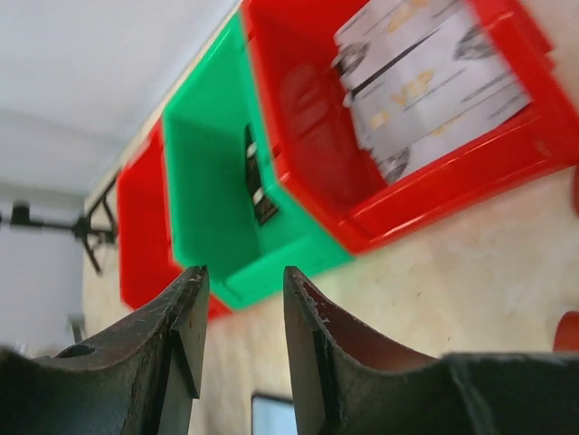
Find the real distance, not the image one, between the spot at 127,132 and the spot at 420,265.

55.2 cm

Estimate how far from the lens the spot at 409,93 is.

24.3 cm

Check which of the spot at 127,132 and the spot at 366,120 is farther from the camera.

The spot at 127,132

